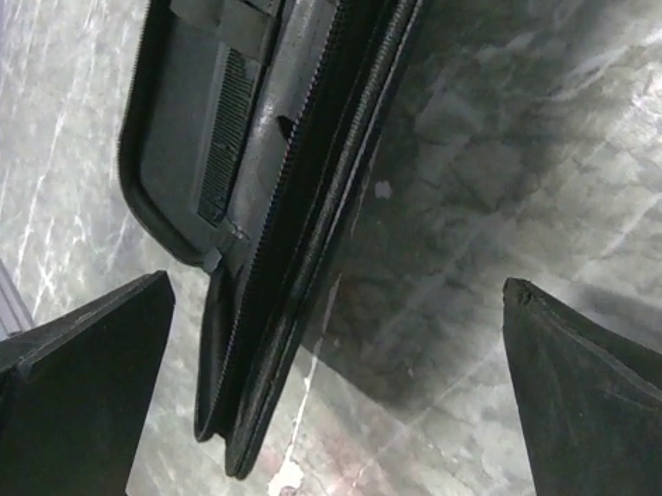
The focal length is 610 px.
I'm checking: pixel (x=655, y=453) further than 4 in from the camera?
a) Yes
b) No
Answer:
b
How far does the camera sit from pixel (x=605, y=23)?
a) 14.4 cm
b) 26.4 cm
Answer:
a
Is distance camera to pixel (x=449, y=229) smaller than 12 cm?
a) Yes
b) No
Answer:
b
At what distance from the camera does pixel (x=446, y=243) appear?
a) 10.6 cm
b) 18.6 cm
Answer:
b
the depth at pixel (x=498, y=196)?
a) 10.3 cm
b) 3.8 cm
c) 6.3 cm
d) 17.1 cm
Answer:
d
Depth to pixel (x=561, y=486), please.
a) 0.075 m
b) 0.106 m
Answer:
b
